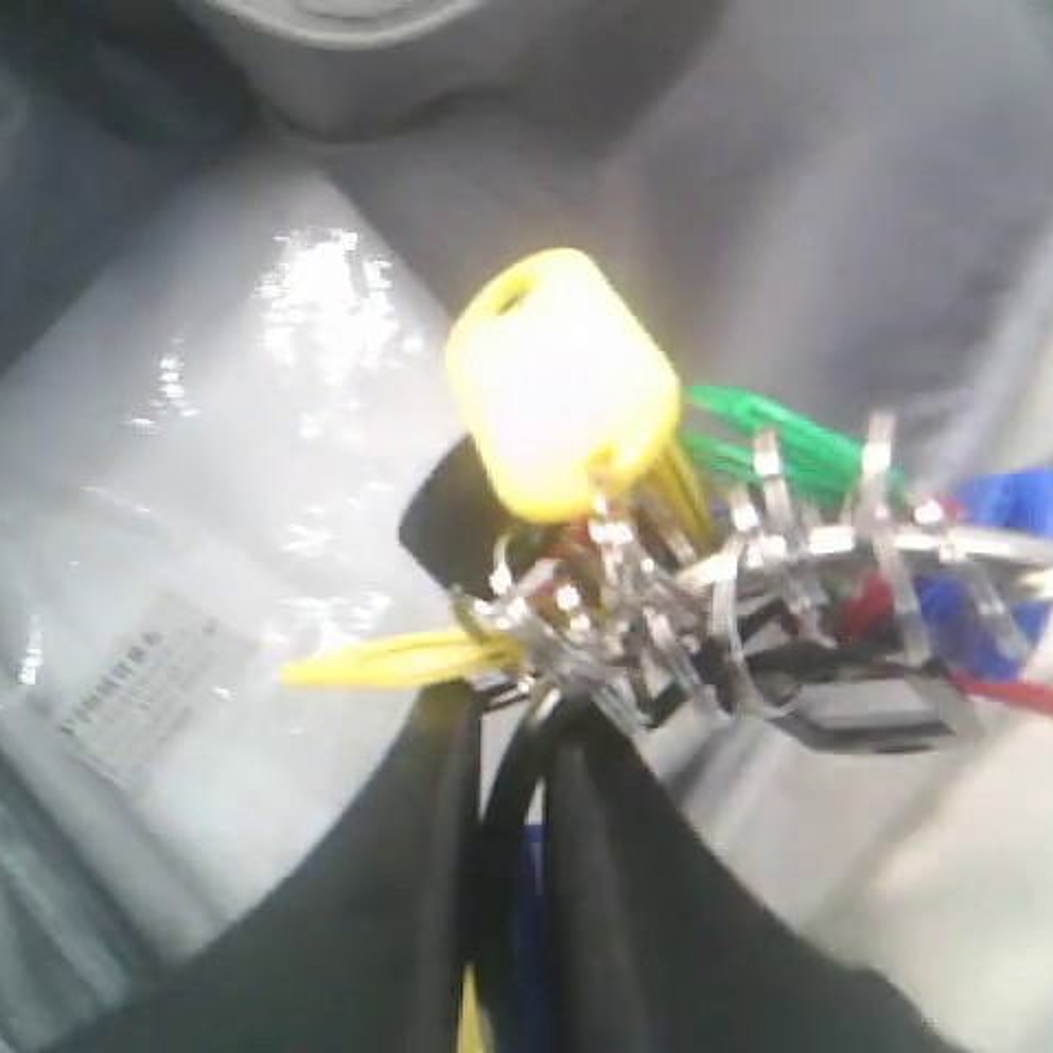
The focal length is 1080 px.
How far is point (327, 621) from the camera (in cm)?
28.7
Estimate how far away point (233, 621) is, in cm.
29.0
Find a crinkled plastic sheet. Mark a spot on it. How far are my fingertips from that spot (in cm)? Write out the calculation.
Where the fingertips would meet: pixel (510, 765), depth: about 12.0 cm
Crinkled plastic sheet: pixel (154, 521), depth: about 29.8 cm
Ahead = object depth - fingertip depth = 29.8 - 12.0 = 17.8 cm
Right of the fingertips: about -9.9 cm
Down from the fingertips: about -2.0 cm
Straight-line distance = sqrt(ahead^2 + right^2 + down^2) = sqrt(17.8^2 + (-9.9)^2 + (-2.0)^2) = 20.5 cm
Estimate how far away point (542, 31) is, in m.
0.25
